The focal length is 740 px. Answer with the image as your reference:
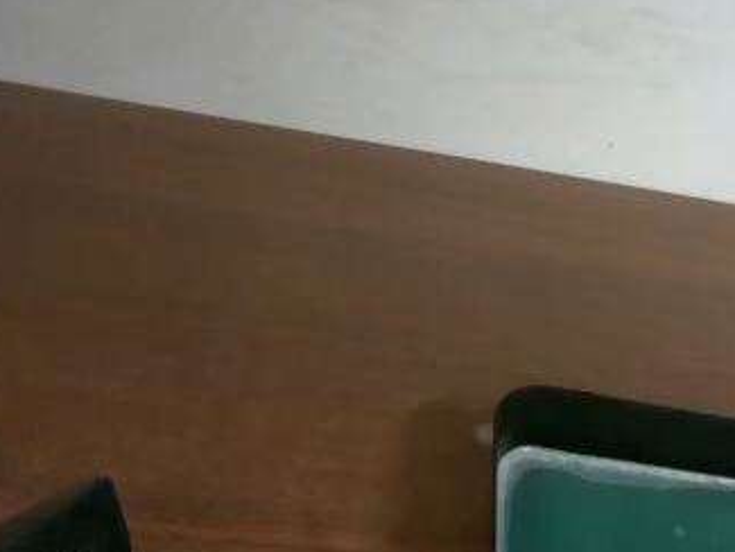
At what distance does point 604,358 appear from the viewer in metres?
0.41

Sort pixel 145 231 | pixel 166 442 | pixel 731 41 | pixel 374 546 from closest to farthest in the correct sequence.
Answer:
pixel 374 546
pixel 166 442
pixel 145 231
pixel 731 41

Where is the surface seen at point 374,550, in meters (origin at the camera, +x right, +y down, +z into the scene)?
(0.004, 0.107, 0.292)

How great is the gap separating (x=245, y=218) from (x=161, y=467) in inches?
8.61

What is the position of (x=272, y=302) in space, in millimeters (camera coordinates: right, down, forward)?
(-51, 14, 429)

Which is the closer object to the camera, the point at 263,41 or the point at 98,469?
the point at 98,469

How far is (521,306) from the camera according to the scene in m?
0.45

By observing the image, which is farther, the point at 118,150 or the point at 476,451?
the point at 118,150

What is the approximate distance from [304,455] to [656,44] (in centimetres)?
43.2

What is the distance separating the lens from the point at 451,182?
591 millimetres

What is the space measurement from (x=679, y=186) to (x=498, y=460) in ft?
1.34

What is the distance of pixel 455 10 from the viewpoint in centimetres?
56.9

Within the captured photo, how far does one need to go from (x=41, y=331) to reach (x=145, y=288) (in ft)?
0.19

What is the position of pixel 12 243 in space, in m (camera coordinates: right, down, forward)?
(-0.197, -0.019, 0.452)

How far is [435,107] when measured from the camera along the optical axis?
0.61 m

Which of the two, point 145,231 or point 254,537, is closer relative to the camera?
point 254,537

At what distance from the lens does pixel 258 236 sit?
1.602ft

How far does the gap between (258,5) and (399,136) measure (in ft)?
0.50

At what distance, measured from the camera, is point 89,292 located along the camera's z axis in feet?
1.38

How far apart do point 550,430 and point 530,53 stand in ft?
1.18

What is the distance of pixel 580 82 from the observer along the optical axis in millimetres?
582

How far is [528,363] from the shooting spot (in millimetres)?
401

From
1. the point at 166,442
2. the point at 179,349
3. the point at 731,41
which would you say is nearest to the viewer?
the point at 166,442
